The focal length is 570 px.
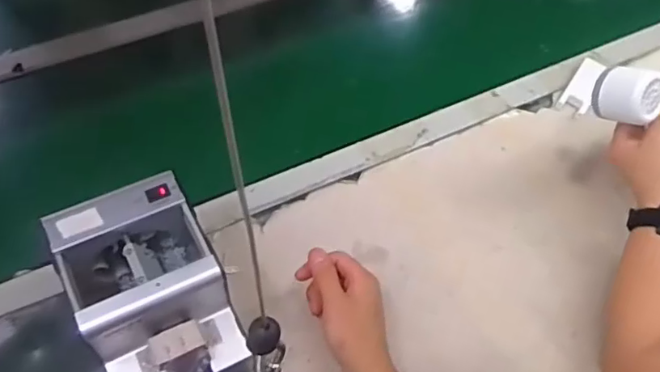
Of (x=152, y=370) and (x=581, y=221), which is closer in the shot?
(x=152, y=370)

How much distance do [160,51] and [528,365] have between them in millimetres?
848

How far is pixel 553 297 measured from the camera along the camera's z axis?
64.2cm

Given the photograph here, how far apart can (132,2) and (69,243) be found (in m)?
0.646

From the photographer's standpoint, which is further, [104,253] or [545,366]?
[545,366]

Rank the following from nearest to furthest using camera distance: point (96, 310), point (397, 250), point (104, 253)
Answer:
point (96, 310) < point (104, 253) < point (397, 250)

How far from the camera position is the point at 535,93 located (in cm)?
80.8

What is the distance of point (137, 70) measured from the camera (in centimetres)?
105.6

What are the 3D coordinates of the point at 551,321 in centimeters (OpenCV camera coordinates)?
(24.1, 14.8, 62.8)

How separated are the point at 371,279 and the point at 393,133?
0.844ft

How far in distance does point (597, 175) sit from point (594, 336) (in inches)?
8.56

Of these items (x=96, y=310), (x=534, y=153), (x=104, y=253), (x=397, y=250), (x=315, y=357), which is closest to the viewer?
(x=96, y=310)

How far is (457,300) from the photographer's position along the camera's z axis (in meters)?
0.640

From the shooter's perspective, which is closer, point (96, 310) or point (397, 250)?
point (96, 310)

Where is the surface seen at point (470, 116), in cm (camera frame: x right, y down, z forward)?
(18.8, -9.4, 78.4)

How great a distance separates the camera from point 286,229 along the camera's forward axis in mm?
665

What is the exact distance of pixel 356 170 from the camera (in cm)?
71.8

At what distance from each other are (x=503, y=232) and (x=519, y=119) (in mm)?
180

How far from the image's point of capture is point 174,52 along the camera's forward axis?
1.125 m

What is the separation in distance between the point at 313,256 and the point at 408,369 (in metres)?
0.157

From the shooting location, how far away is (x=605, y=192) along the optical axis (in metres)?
0.722

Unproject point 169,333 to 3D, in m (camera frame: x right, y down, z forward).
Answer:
(-0.140, 0.129, 0.492)

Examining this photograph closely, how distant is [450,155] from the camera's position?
2.422ft
